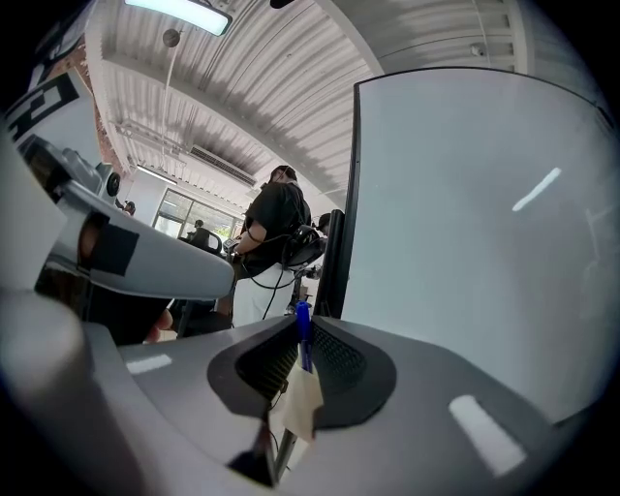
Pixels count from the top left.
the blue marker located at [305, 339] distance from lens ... 0.1 metres
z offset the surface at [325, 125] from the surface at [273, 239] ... 0.9 metres
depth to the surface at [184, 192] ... 3.5 metres
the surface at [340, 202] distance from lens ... 3.1 metres
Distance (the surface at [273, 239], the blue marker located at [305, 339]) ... 0.6 metres
